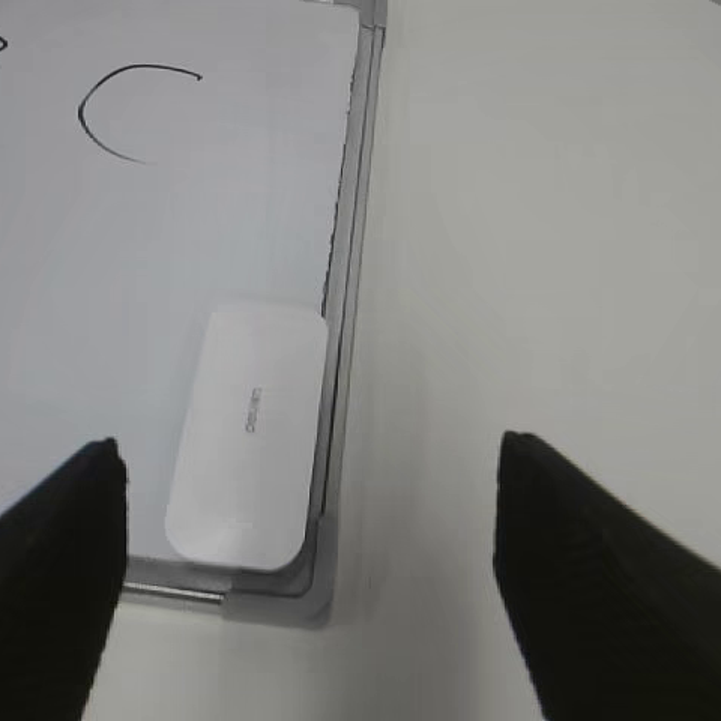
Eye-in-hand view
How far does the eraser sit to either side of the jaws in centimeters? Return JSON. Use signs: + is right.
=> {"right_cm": -2.6}
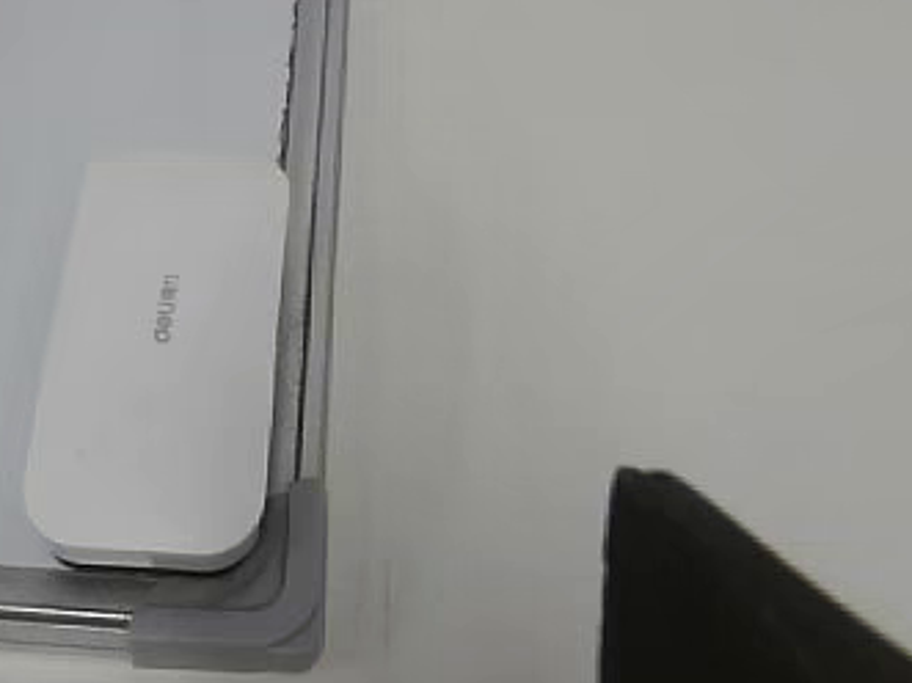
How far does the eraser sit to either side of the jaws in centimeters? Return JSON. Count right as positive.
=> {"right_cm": -2.4}
